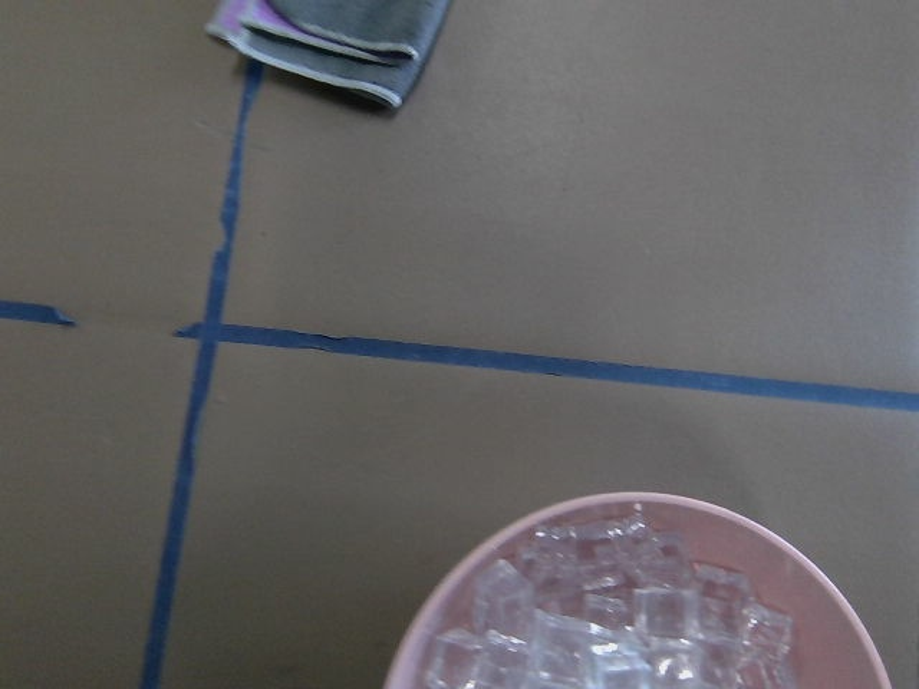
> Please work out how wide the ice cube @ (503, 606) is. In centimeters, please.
Approx. 2.7 centimeters
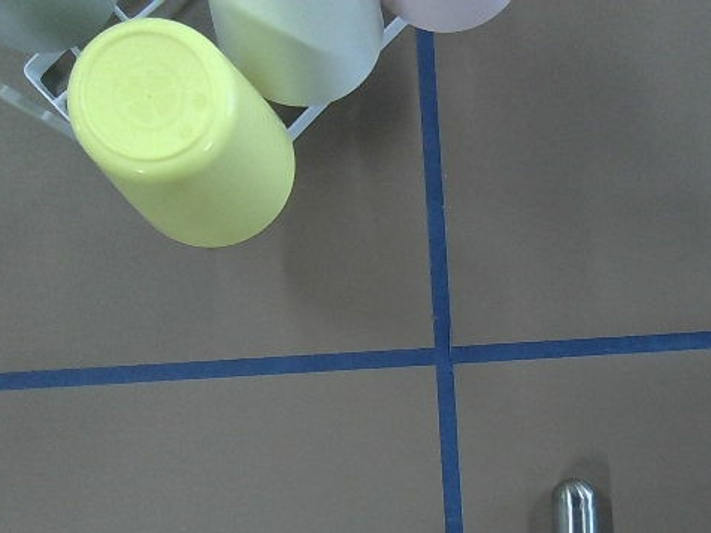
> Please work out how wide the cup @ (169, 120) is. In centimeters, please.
Approx. 5.9 centimeters
